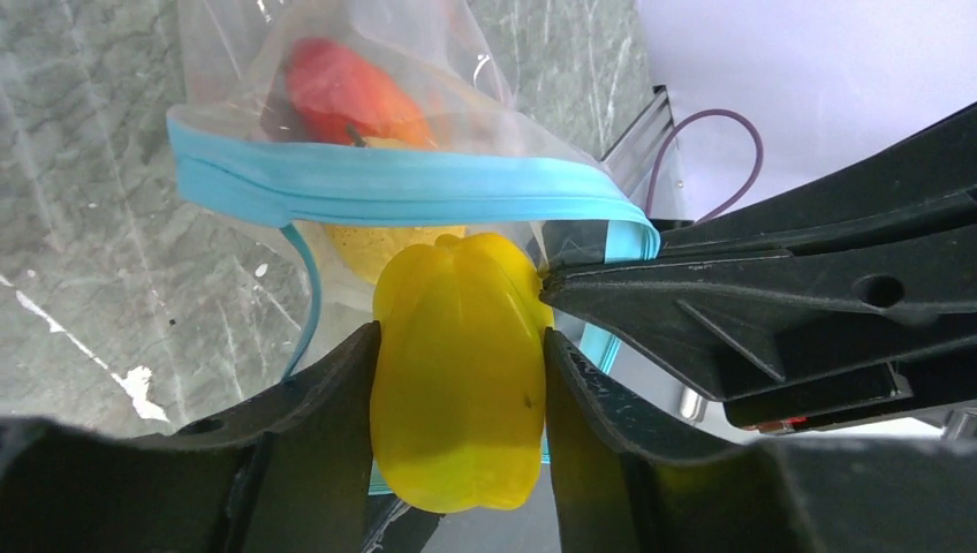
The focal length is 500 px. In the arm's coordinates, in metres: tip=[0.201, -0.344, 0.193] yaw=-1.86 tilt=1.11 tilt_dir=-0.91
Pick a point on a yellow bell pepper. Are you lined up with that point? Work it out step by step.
Yellow bell pepper: at (462, 316)
Where the gripper would land if lowered straight down: (224, 294)
Gap right in the image ≈ -0.016 m, after correcting for the viewing angle (in raw pixels, the point is right of the landing spot)
Gap up in the image ≈ 0.010 m, after correcting for the viewing angle (in raw pixels, the point is below the landing spot)
Image right, in the arm's axes = (cos(yaw), sin(yaw)) = (cos(-1.86), sin(-1.86)) = (-0.285, -0.958)
Image up, in the arm's axes = (-sin(yaw), cos(yaw)) = (0.958, -0.285)
Move = gap right × image right + gap up × image up = -0.016 × (-0.285, -0.958) + 0.010 × (0.958, -0.285) = (0.014, 0.012) m
Target = tip + move = (0.201, -0.344) + (0.014, 0.012) = (0.215, -0.332) m
Length of the move = √(0.014² + 0.012²) = 0.018 m
Lined up (within 0.02 m)? 0.018 < 0.02, so yes
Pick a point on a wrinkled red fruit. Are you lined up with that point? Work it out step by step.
Wrinkled red fruit: at (324, 68)
Where the gripper would land if lowered straight down: (224, 294)
Gap right in the image ≈ 0.045 m
Gap up in the image ≈ 0.124 m
Image right, in the arm's axes = (cos(yaw), sin(yaw)) = (cos(-1.86), sin(-1.86)) = (-0.285, -0.958)
Image up, in the arm's axes = (-sin(yaw), cos(yaw)) = (0.958, -0.285)
Move = gap right × image right + gap up × image up = 0.045 × (-0.285, -0.958) + 0.124 × (0.958, -0.285) = (0.106, -0.078) m
Target = tip + move = (0.201, -0.344) + (0.106, -0.078) = (0.307, -0.422) m
Length of the move = √(0.106² + (-0.078)²) = 0.132 m
Lined up (within 0.02 m)? 0.132 ≥ 0.02, so no
